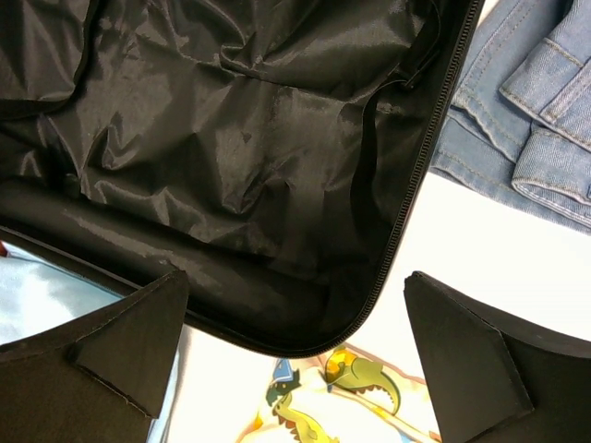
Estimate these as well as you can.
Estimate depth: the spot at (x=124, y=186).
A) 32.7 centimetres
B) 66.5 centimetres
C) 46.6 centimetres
A)
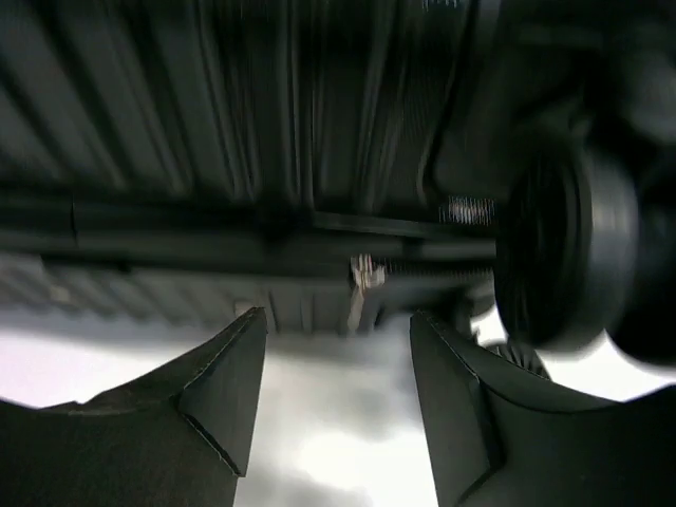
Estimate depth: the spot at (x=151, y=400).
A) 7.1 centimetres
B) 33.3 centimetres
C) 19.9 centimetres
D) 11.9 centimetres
A)
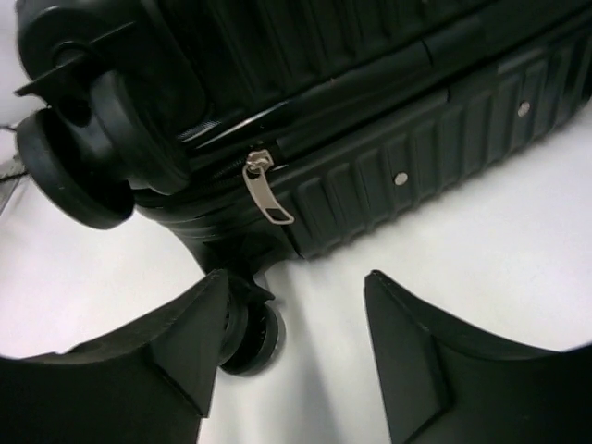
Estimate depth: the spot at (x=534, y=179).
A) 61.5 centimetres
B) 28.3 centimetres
B)
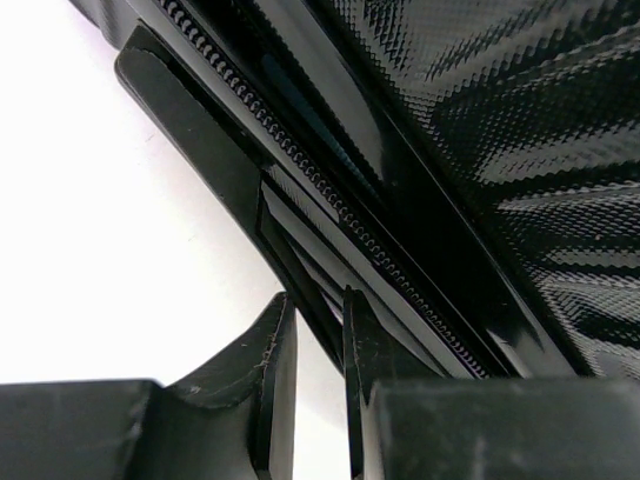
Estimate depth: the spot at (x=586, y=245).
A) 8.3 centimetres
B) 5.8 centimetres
A)
